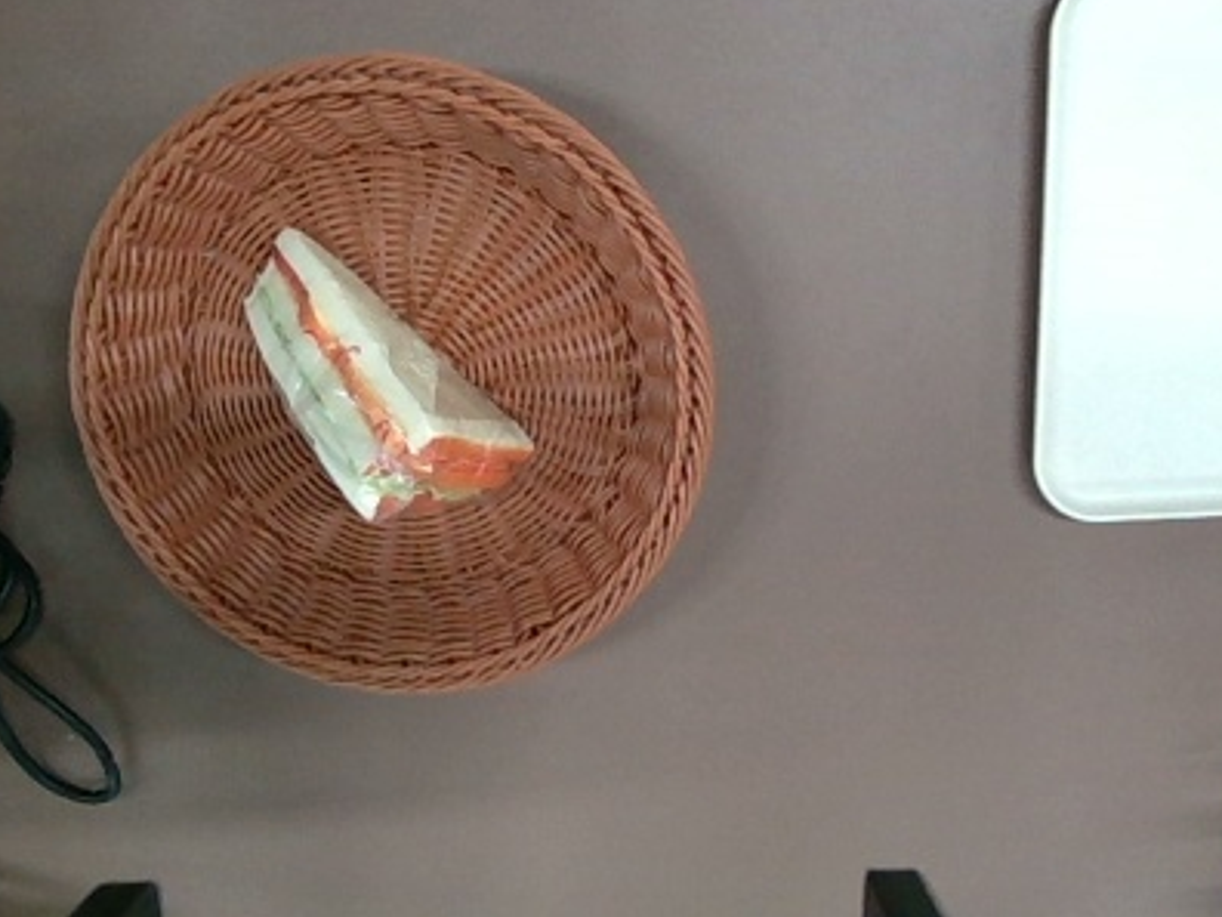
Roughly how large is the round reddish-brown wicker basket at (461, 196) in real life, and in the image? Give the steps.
Real size: about 28.8 cm
Edge pixels: (72, 373), (711, 373)
Apparent size = 711 - 72 = 639 px
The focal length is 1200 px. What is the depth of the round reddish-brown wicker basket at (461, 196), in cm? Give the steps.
Depth = focal length * real size / apparent size = 1200 * 28.8 / 639 = 54.1 cm
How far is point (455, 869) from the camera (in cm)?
67.8
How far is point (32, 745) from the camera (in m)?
0.66
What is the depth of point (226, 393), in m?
0.58
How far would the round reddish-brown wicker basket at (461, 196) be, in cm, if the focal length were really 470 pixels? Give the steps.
Depth = focal length * real size / apparent size = 470 * 28.8 / 639 = 21.2 cm
